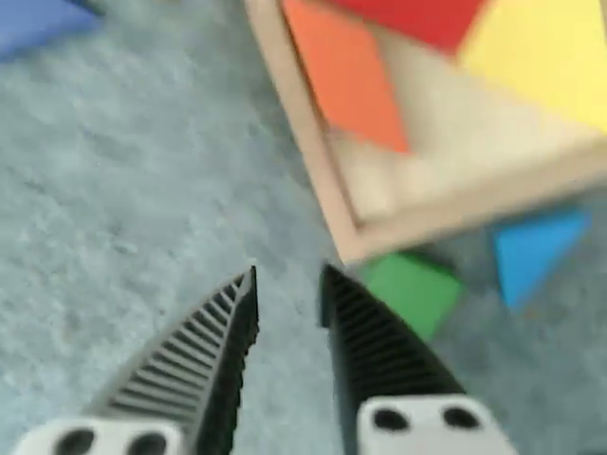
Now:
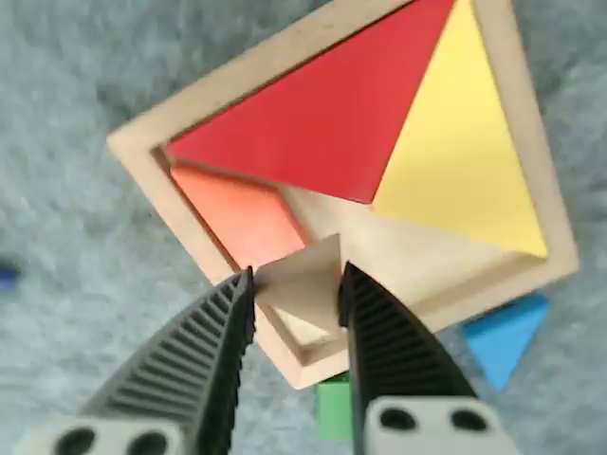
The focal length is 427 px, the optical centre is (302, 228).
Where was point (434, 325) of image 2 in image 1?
[477, 208]
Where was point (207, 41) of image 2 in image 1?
out of view
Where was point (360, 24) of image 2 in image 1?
out of view
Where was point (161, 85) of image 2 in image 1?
out of view
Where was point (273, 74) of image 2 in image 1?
out of view
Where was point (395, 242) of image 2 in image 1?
[466, 106]
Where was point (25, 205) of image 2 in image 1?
out of view
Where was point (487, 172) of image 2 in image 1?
[576, 52]
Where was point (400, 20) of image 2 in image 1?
out of view
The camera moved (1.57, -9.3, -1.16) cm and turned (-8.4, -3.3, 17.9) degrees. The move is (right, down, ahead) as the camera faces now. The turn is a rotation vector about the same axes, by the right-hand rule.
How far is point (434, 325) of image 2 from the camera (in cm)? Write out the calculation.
Match in image 1: (477, 208)
Lens distortion: small
Corrected for the turn = (477, 208) rotated by (8.4, 3.3, -17.9) degrees = (486, 84)
Parallax in y = 84 - 325 = -241 px
Pixels from centre = 84 - 228 = -144 px
Depth = (focal length * move down - pixels from centre * move ahead) / parallax = (427 * (-9.3) - (-144) * (-1.16)) / (-241) = (-3971.1 - 167.04) / (-241) = -4138.14 / (-241) = 17.2 cm
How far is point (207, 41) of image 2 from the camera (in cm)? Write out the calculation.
Match in image 1: out of view, so can't triangulate
Depth: about 13.3 cm
